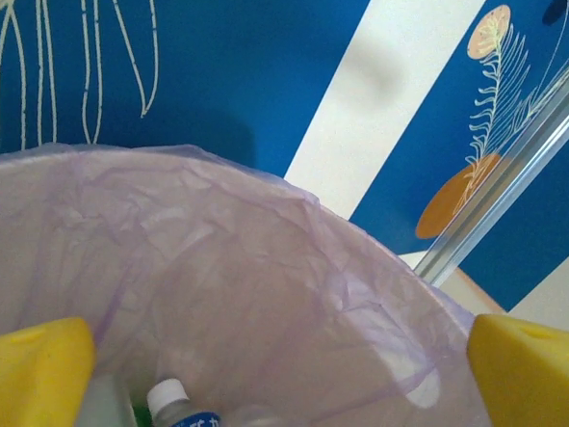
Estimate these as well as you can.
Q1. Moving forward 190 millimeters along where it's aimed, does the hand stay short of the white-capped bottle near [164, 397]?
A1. No

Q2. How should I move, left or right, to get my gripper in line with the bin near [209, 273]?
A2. Easy: left.

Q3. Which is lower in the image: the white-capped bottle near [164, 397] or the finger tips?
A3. The white-capped bottle near [164, 397] is lower in the image.

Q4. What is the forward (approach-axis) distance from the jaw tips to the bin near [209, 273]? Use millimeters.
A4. 150 millimeters ahead.

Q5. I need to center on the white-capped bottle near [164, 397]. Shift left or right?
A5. Left, that's it.

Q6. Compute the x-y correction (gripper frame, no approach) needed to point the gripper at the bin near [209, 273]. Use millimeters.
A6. The gripper should go 48 millimeters left and 95 millimeters down.

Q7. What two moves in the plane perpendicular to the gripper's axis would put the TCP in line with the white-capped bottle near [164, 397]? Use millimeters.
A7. Move 89 millimeters left and 202 millimeters down.

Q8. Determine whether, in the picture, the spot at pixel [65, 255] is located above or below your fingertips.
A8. The spot at pixel [65, 255] appears above the fingertips in the picture.

